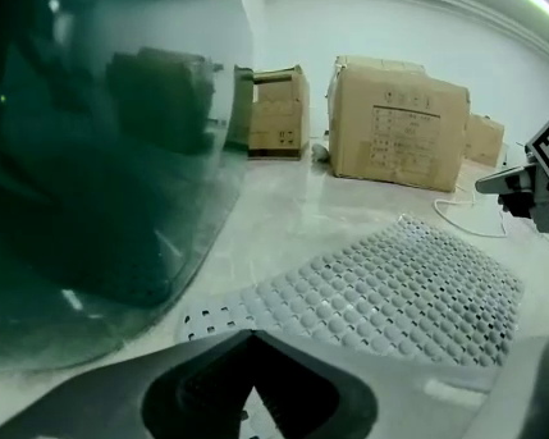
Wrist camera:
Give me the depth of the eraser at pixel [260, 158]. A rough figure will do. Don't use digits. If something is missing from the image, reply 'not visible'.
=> not visible
Between the surface at [242, 187] and the surface at [420, 278], which is further from where the shot was taken?
=> The surface at [242, 187].
mat visible?
=> Yes.
